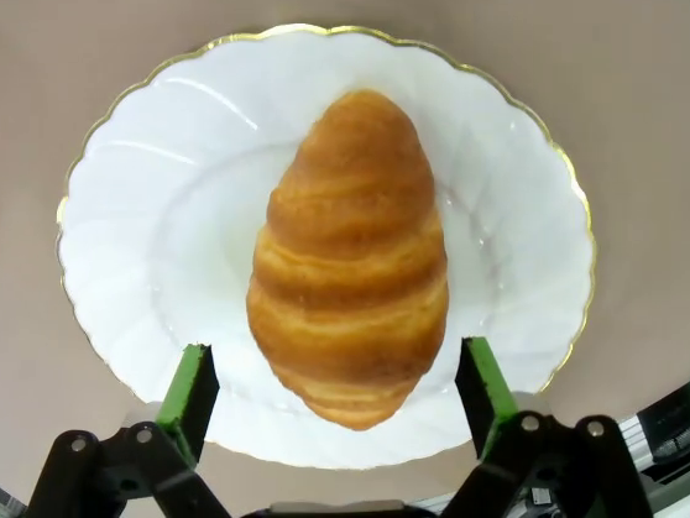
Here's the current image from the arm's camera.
In reality, the bread seen at (x=349, y=259) is 62 millimeters wide.
When the white plate seen at (x=142, y=246) and the bread seen at (x=349, y=259) are compared by distance to the camera, the closer is the bread.
